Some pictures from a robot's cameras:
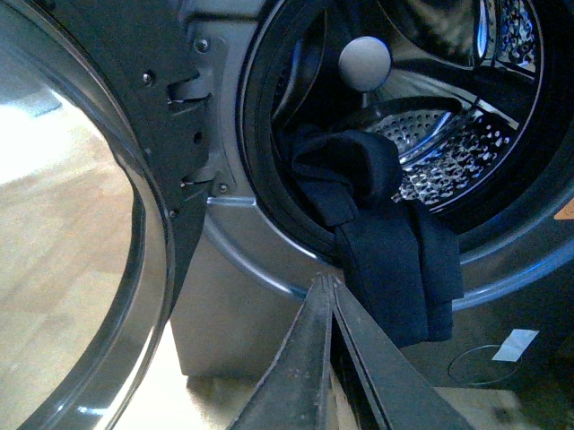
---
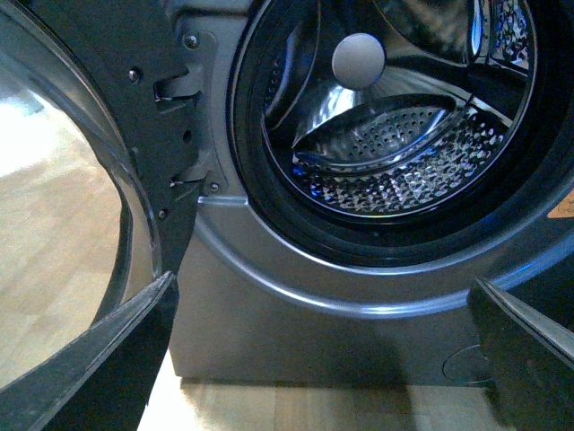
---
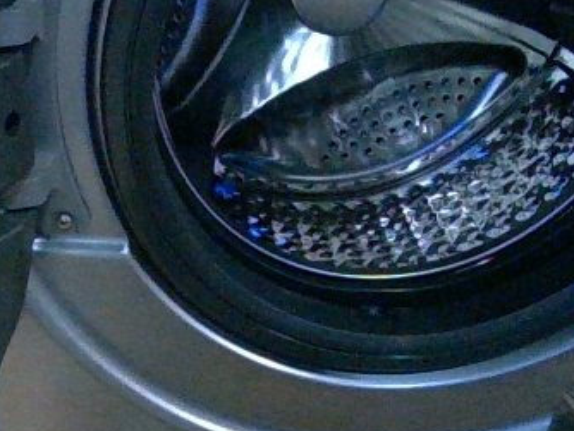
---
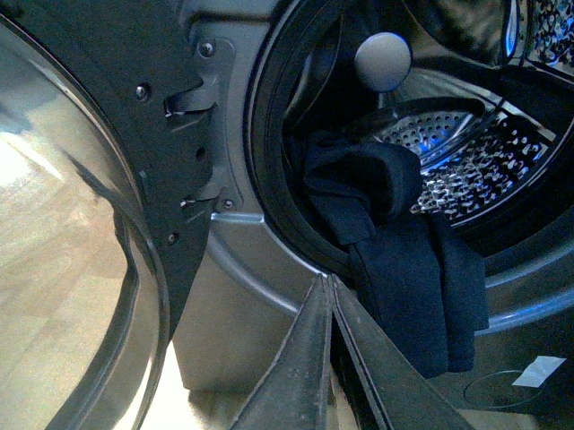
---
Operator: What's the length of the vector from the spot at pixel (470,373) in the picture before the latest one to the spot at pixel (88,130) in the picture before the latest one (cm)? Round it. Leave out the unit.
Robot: 30
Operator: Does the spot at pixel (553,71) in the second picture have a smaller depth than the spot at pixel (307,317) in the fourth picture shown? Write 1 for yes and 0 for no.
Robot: 0
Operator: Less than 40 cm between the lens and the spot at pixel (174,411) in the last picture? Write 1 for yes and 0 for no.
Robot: 0
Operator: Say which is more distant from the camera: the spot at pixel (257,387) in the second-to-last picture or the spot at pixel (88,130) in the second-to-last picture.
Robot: spot at pixel (257,387) in the second-to-last picture
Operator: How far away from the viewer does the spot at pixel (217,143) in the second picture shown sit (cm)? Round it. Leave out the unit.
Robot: 37
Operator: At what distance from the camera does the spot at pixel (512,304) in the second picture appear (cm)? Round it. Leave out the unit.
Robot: 8
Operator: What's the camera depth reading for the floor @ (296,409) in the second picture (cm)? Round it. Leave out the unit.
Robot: 59
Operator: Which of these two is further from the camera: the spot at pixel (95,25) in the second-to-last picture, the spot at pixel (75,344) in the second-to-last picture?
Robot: spot at pixel (75,344) in the second-to-last picture
